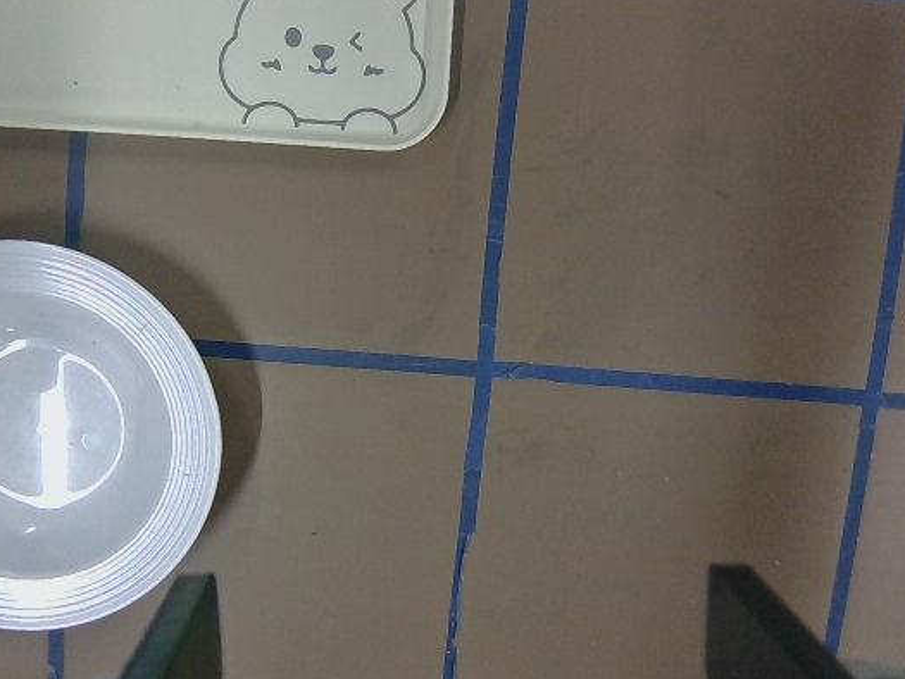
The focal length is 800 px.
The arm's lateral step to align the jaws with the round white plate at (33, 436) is 229 mm left.
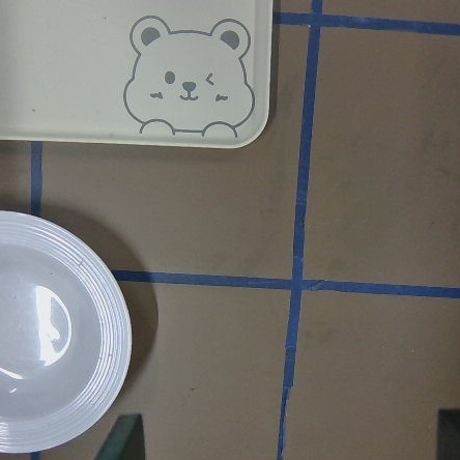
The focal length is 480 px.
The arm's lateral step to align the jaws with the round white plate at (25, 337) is 228 mm left.
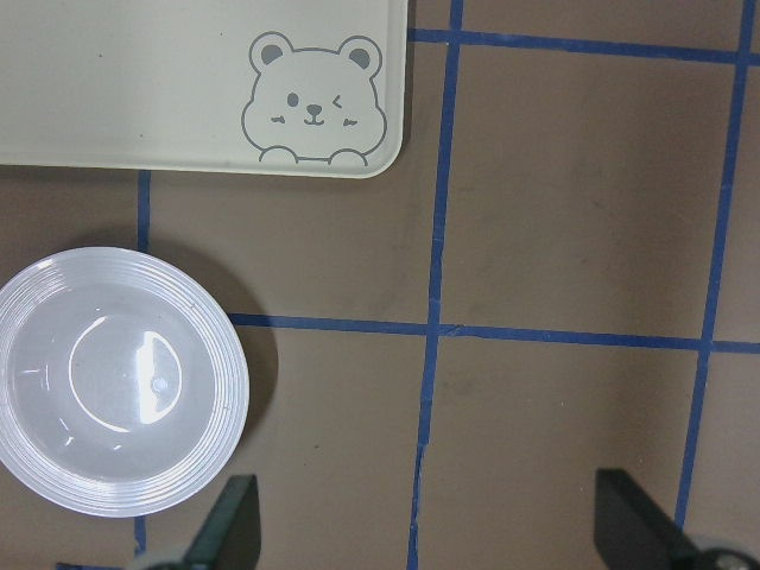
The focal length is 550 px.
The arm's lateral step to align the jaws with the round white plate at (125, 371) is 231 mm left.
